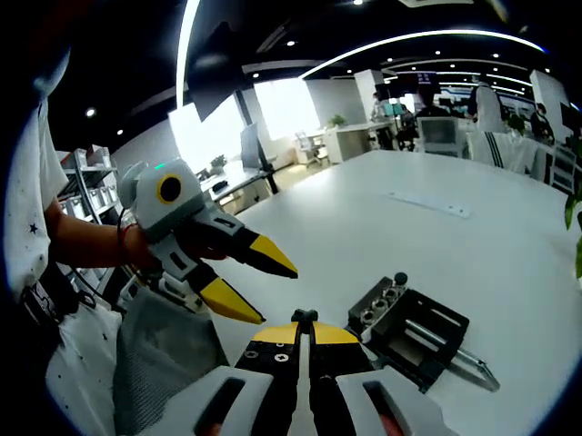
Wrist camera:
1. If you measured from the camera, would the small dark rubber stopper at (304,316) or point (252,228) be closer?
The small dark rubber stopper at (304,316), it seems.
2. How far from the camera would you say point (195,158) is?
353 cm from the camera.
3. what is the distance from camera to point (145,139) minus the distance to point (255,299)
That's about 245 cm.
4. Guess how far point (305,291) is from the lens.
Roughly 34 cm from the viewpoint.
5. Work out how far point (371,84) is from the camera's viewpoint.
That's 398 cm.
6. Give me the depth of point (370,224).
It's 46 cm away.
